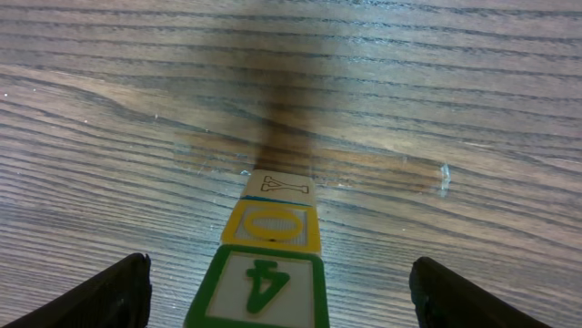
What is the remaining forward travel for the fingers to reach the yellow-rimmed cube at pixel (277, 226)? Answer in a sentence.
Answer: The along-axis distance from the fingertips to the yellow-rimmed cube at pixel (277, 226) works out to 0.006 m.
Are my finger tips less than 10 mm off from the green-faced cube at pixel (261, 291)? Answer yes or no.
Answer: No
